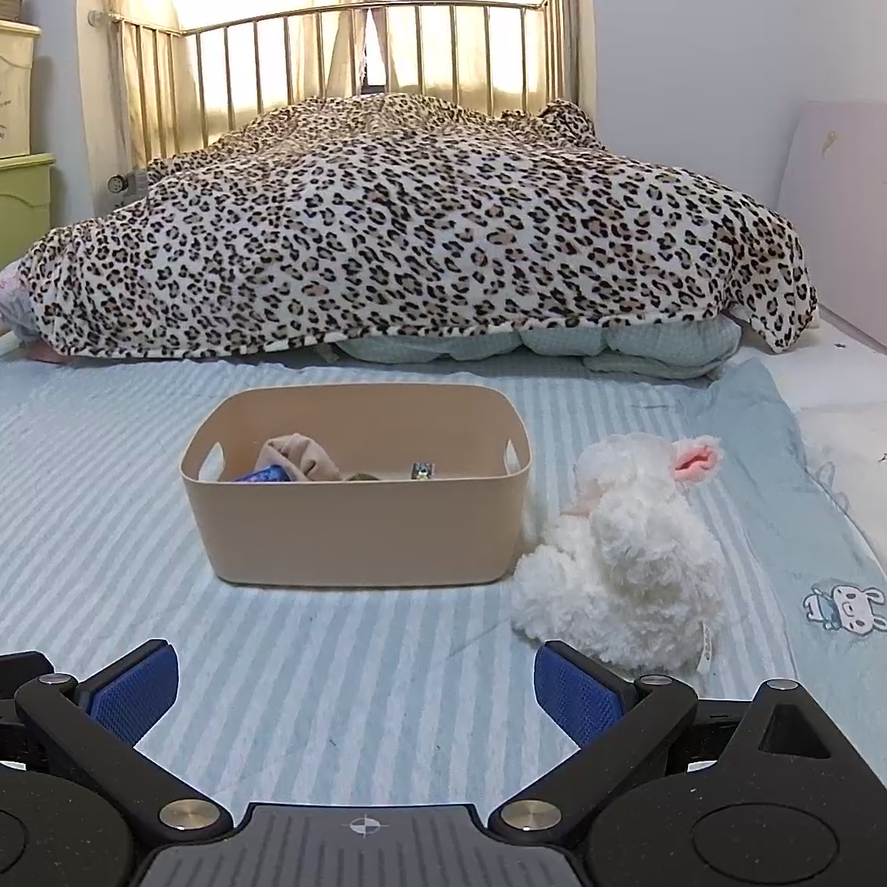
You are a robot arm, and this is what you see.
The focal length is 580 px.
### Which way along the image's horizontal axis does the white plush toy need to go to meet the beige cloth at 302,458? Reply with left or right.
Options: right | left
left

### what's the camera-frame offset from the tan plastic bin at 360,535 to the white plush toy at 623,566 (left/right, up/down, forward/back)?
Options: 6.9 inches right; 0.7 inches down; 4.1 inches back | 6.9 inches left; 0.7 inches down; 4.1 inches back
6.9 inches right; 0.7 inches down; 4.1 inches back

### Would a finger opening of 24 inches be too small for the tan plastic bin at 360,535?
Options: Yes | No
No

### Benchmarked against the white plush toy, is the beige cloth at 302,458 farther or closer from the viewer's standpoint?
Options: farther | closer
farther

